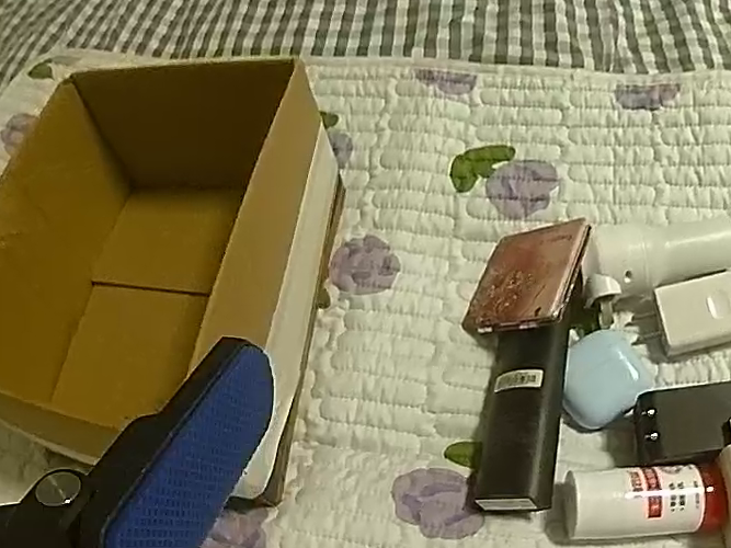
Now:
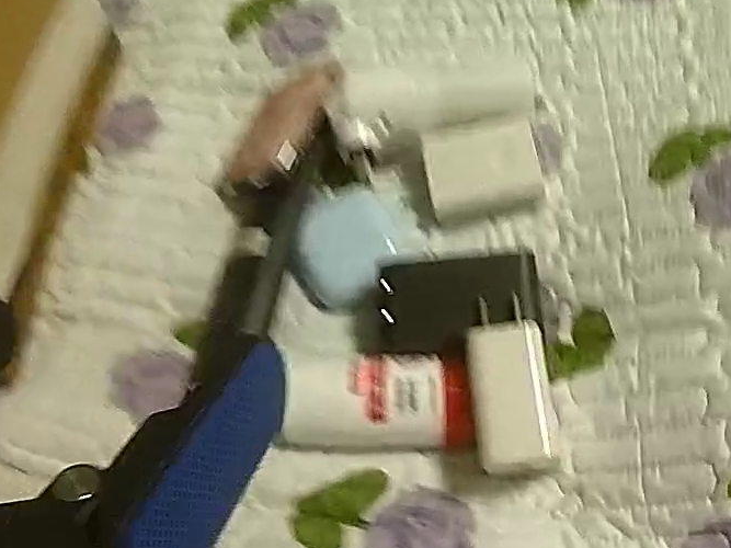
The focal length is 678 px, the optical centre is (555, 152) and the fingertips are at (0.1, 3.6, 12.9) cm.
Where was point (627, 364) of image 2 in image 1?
out of view
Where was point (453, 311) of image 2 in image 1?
[707, 429]
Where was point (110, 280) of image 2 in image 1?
[369, 408]
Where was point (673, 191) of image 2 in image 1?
out of view
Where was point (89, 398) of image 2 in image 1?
[371, 514]
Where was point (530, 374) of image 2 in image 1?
out of view
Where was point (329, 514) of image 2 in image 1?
out of view
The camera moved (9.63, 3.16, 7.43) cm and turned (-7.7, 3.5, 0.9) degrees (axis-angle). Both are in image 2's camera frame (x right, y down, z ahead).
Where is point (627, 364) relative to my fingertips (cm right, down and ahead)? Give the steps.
Match in image 1: out of view, so can't triangulate
Depth ~ 26.2 cm
Right of the camera ~ 2.9 cm
Down from the camera ~ 8.5 cm
Offset = (right, down, depth) - fingertips = (2.9, 8.5, 26.2) - (0.1, 3.6, 12.9) = (2.8, 4.9, 13.3) cm
If I closed now, would that point be between the fingertips? no
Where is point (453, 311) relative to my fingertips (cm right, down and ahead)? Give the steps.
Match in image 1: (707, 429)
Lens distortion: too large to triangulate
Depth ~ 25.6 cm
Right of the camera ~ -4.0 cm
Down from the camera ~ 6.2 cm
Offset = (right, down, depth) - fingertips = (-4.0, 6.2, 25.6) - (0.1, 3.6, 12.9) = (-4.1, 2.6, 12.7) cm
If I closed now, would that point be between the fingertips? no
